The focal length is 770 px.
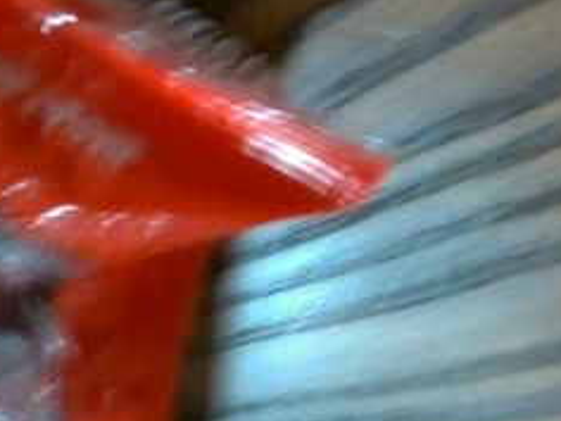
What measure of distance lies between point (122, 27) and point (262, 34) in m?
0.023

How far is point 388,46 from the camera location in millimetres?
89

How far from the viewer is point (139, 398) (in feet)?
0.380

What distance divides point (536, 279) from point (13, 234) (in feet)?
0.209

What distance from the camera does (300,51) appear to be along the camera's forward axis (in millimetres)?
93

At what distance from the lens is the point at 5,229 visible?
0.271 feet

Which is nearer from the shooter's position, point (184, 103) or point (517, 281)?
point (184, 103)

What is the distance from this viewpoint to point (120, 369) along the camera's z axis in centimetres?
11.0

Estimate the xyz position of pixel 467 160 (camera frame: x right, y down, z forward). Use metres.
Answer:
(0.021, -0.006, 0.094)

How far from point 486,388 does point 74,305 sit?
59 millimetres

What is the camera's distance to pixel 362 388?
12.2 cm

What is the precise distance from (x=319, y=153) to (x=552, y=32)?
28 mm

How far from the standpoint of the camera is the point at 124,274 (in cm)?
10.0

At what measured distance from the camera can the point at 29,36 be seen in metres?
0.072

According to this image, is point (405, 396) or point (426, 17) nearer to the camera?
point (426, 17)

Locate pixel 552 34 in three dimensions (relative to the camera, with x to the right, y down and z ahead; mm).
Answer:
(27, -18, 82)

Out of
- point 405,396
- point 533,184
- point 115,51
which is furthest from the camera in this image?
point 405,396

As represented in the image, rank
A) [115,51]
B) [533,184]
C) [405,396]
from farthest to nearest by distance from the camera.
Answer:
[405,396] → [533,184] → [115,51]

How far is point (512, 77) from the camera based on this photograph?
0.086 m

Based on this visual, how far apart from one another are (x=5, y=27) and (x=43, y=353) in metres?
0.048

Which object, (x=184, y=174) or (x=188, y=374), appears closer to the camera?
(x=184, y=174)

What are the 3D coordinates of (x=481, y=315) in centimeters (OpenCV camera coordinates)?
(2.6, 1.4, 10.6)
